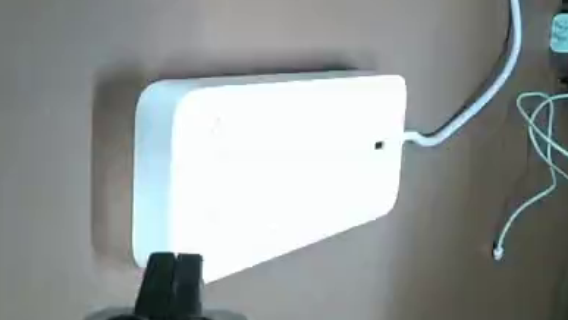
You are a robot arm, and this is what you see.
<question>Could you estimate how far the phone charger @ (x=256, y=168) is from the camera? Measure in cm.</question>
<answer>approximately 26.2 cm</answer>
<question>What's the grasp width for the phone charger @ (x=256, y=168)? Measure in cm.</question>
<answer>approximately 8.8 cm</answer>
